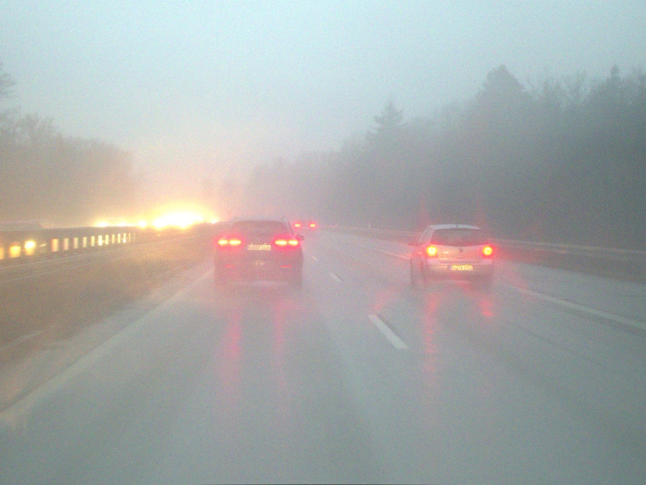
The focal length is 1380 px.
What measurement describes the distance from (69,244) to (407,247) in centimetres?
733

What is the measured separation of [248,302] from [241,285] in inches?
14.0

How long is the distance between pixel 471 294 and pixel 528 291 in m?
1.20

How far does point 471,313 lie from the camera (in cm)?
2959

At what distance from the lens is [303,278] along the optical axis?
1081 inches

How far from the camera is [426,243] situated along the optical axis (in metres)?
29.9

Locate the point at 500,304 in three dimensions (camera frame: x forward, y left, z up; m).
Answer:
(29.60, -3.80, -1.32)

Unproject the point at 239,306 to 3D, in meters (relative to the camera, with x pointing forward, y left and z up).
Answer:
(27.44, 1.66, -1.27)

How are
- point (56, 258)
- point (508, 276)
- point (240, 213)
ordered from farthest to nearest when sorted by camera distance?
point (508, 276)
point (240, 213)
point (56, 258)

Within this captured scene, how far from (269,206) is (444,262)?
14.2 feet

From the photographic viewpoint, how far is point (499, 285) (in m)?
29.6

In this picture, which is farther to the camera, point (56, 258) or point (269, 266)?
point (269, 266)

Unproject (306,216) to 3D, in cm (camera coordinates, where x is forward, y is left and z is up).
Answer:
(2757, 34, 52)

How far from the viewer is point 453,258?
29.7 meters

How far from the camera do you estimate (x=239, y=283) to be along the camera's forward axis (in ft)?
90.0

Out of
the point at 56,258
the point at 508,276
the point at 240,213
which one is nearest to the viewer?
the point at 56,258

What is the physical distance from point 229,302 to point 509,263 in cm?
632

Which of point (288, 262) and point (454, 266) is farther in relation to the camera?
point (454, 266)

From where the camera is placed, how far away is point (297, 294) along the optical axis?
27317 mm

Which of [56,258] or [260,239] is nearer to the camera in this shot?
[56,258]

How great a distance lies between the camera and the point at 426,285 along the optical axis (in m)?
29.6

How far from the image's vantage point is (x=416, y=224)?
2966 centimetres

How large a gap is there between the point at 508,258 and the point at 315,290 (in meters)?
4.78
